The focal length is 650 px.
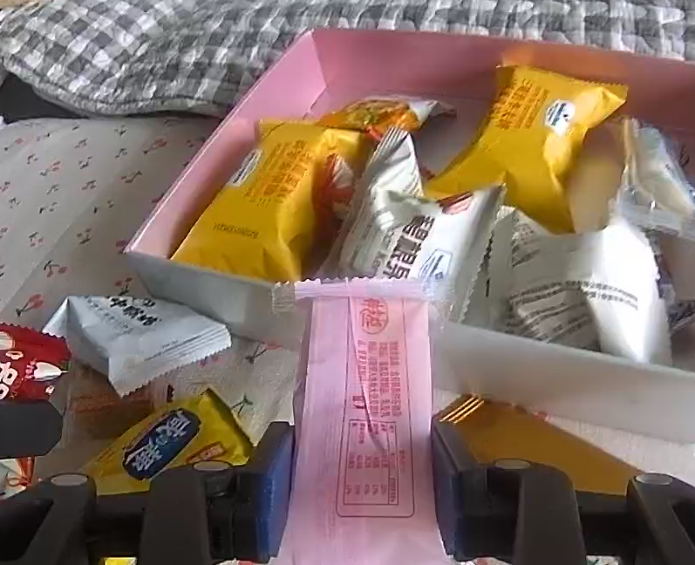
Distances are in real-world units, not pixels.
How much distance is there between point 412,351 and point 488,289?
0.363ft

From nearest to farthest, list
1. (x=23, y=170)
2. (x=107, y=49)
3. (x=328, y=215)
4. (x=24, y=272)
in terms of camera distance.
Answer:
(x=328, y=215), (x=24, y=272), (x=23, y=170), (x=107, y=49)

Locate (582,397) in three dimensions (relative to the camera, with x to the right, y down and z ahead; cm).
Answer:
(8.4, 4.1, 22.0)

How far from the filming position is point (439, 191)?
0.951 ft

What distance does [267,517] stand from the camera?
3.82 inches

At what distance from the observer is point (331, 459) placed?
13.3 centimetres

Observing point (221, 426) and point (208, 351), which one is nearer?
point (221, 426)

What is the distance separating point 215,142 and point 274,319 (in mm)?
113

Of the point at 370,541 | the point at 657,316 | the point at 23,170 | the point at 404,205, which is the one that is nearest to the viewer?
the point at 370,541

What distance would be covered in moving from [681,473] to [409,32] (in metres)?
0.279

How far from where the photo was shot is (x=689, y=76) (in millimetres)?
303

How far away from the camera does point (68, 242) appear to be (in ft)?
1.248

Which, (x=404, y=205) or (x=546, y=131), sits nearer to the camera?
(x=404, y=205)

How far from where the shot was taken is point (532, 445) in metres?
0.220

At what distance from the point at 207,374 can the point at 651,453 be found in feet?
0.629

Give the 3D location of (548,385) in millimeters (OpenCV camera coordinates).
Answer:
(72, 37, 224)

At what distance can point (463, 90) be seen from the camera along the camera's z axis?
0.375 m

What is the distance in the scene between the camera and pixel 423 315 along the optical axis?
0.161 m

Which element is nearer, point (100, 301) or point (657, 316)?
point (657, 316)

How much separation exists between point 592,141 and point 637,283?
10.4 cm

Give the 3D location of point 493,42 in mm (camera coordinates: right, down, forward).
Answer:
(83, -136, 344)

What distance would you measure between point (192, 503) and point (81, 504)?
1.6 centimetres

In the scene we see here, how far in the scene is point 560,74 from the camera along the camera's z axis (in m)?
0.339
